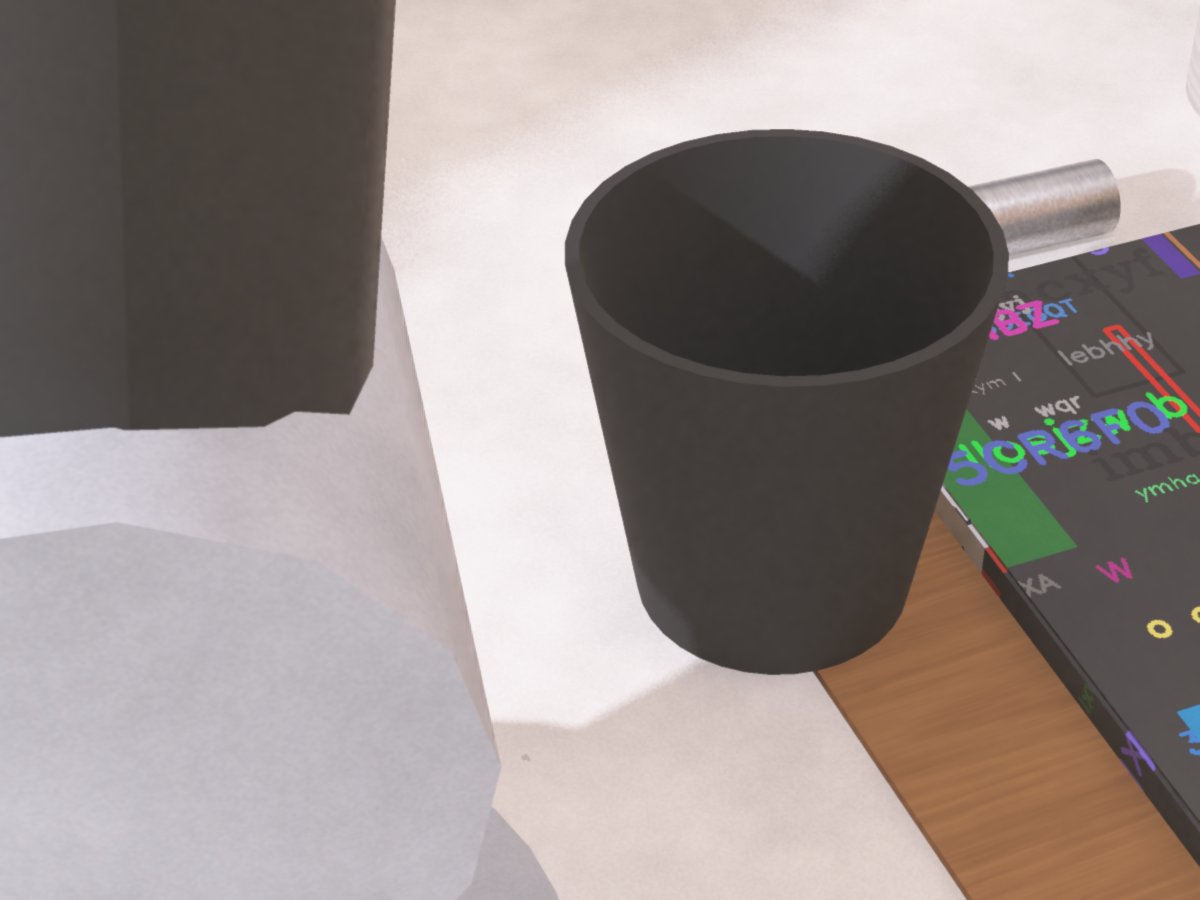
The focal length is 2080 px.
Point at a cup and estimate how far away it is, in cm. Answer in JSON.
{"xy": [770, 465], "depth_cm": 40.2}
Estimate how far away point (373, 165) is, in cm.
24.4
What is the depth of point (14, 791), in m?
0.240
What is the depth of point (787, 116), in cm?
63.2
